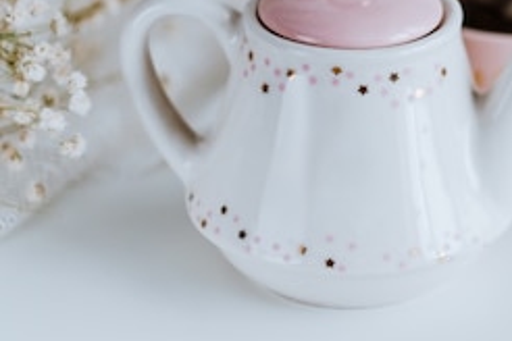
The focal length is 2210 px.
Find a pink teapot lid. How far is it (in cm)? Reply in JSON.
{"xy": [350, 3], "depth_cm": 77.7}
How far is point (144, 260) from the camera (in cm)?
83.6
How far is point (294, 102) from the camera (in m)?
0.763
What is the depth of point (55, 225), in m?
0.859
